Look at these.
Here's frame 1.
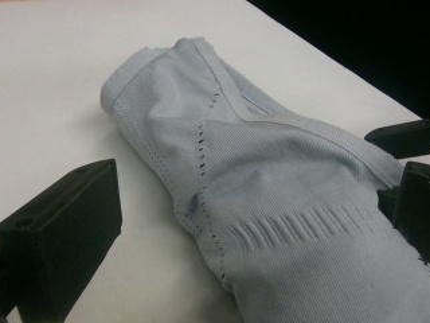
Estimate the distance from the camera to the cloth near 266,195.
About 149 millimeters
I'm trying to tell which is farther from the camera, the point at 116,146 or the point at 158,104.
The point at 116,146
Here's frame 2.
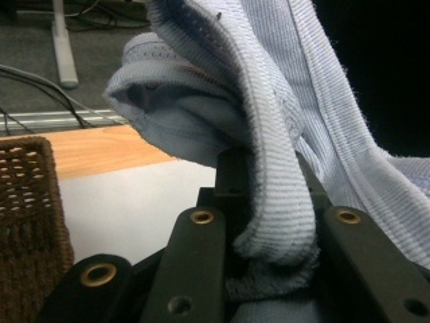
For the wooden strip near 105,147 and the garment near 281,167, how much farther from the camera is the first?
About 351 millimeters
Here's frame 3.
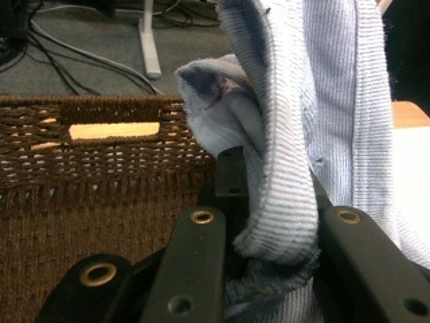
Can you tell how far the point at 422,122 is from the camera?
About 613 millimeters
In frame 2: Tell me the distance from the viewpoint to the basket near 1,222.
About 289 millimeters
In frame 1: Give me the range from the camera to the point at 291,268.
About 129 millimeters
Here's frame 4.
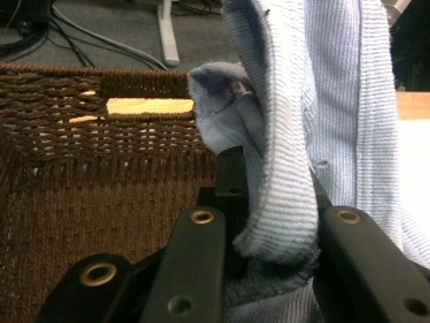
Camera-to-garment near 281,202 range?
About 70 millimeters
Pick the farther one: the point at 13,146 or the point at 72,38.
The point at 72,38
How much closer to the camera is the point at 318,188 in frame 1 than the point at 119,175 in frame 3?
184 millimeters
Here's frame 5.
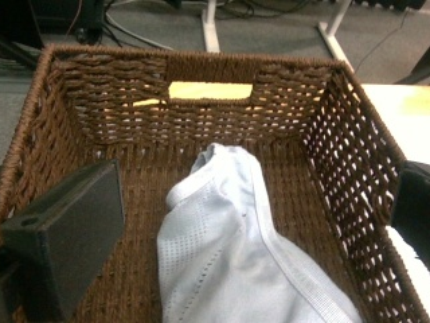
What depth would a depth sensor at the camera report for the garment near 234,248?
About 217 millimeters
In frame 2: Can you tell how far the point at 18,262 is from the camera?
About 281 millimeters
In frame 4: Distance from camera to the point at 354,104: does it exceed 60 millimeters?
Yes
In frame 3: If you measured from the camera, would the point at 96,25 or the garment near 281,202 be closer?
The garment near 281,202
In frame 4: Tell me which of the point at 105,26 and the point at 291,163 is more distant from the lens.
The point at 105,26
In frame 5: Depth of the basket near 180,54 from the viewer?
About 243 millimeters
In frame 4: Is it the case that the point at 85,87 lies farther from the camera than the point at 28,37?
No
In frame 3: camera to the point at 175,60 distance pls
About 1571 millimeters
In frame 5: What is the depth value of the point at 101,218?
About 79 millimeters
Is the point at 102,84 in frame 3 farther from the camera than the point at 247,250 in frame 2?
Yes
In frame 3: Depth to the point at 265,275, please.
About 79 millimeters
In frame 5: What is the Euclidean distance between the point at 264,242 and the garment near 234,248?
About 35 millimeters
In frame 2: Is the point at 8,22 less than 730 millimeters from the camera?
No
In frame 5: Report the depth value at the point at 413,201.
About 78 millimeters
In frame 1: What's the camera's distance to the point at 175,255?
About 177 millimeters
